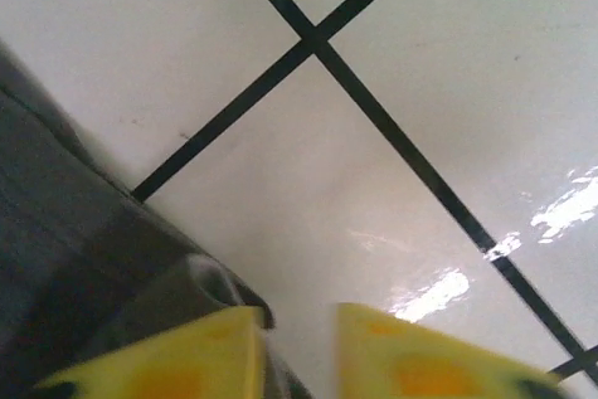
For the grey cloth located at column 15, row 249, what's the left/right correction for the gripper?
6.4 cm left

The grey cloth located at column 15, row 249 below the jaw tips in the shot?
No

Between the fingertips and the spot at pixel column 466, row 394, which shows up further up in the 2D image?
The fingertips

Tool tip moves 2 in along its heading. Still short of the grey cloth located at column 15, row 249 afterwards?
No

